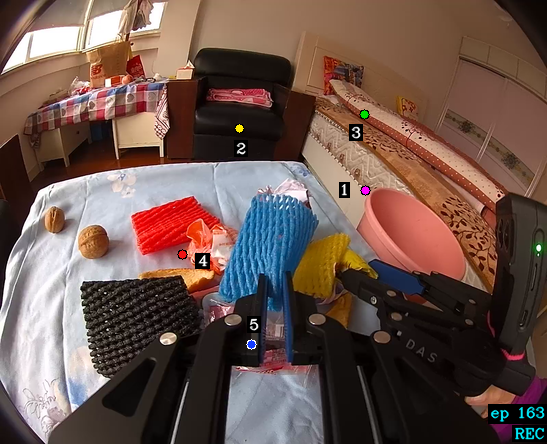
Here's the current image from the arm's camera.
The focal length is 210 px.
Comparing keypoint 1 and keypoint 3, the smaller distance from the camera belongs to keypoint 1.
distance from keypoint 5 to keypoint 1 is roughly 907 mm
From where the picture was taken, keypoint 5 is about 70 mm away.
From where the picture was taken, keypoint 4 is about 209 mm away.
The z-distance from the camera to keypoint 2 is 1175 mm.
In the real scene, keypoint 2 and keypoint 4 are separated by 1156 mm, point to point.
